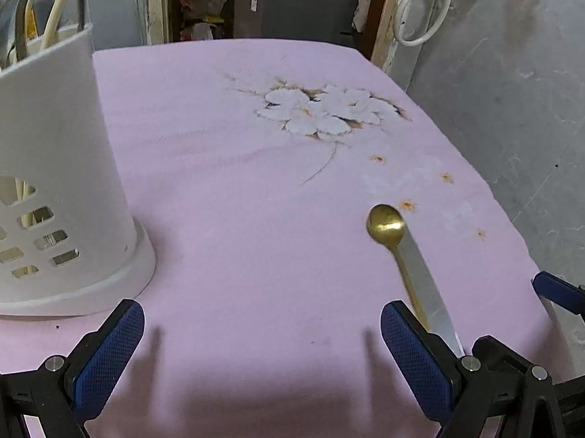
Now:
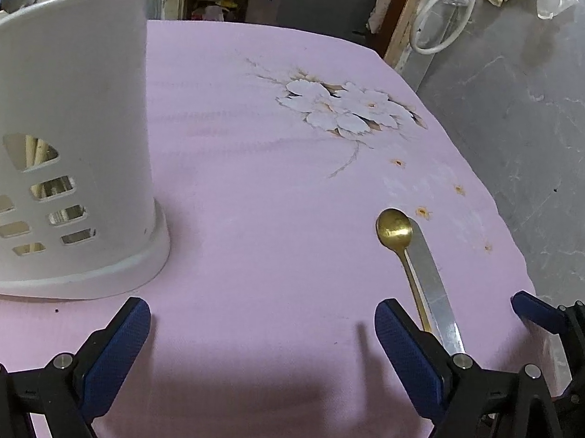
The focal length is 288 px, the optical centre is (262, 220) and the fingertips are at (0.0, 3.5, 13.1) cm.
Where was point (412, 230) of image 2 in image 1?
[403, 223]
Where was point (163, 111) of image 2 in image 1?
[146, 136]
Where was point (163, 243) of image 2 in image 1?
[147, 258]
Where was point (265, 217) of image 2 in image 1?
[244, 226]
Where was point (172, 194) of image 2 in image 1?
[154, 212]
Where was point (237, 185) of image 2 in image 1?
[216, 198]
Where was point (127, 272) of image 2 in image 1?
[113, 287]
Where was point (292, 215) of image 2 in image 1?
[270, 221]
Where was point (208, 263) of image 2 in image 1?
[191, 273]
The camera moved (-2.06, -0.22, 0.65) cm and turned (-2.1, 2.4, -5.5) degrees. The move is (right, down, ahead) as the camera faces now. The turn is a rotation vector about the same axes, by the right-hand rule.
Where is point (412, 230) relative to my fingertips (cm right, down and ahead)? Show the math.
In image 1: (403, 223)
Lens distortion: too large to triangulate
Estimated depth ≈ 18.4 cm
Right of the camera ≈ 10.6 cm
Down from the camera ≈ 0.7 cm
Offset = (right, down, depth) - fingertips = (10.6, 0.7, 18.4) - (0.0, 3.5, 13.1) = (10.6, -2.8, 5.3) cm
Would the fingertips close on that exact spot? no
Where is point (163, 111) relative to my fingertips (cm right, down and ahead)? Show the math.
In image 1: (146, 136)
Lens distortion: noticeable, but triangulation still works here
Corrected for the turn = (146, 136) rotated by (2.1, -2.4, 5.5) degrees = (140, 111)
Shift in x = 140 - 163 = -23 px
Pixels from centre = 140 - 262 = -122 px
Depth = (focal length × move right - pixels from centre × move ahead) / shift = (288 × (-2.06) - (-122) × 0.65) / (-23) = (-593.28 - (-79.3)) / (-23) = -513.98 / (-23) = 22.3 cm
Right of the camera ≈ -8.5 cm
Down from the camera ≈ -9.4 cm
Offset = (right, down, depth) - fingertips = (-8.5, -9.4, 22.3) - (0.0, 3.5, 13.1) = (-8.5, -12.9, 9.2) cm
Would the fingertips close on that exact spot? no
